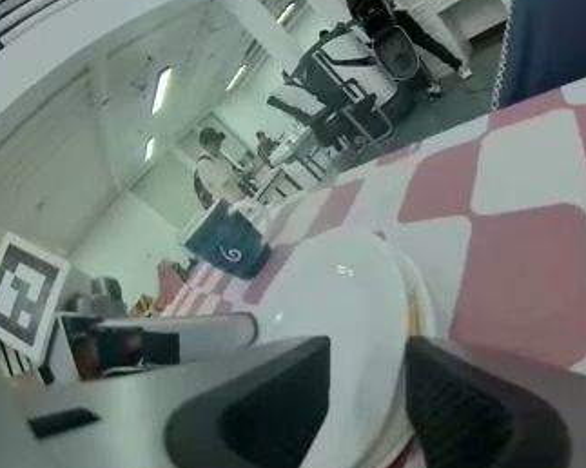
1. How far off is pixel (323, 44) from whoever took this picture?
2104 millimeters
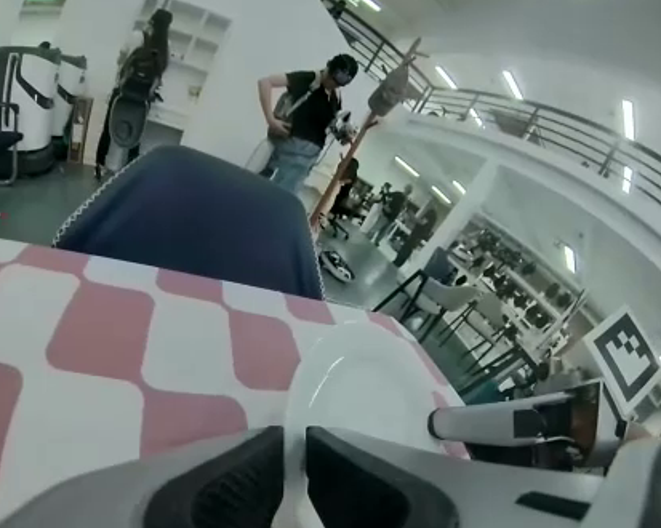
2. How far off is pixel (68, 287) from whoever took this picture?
122 millimeters
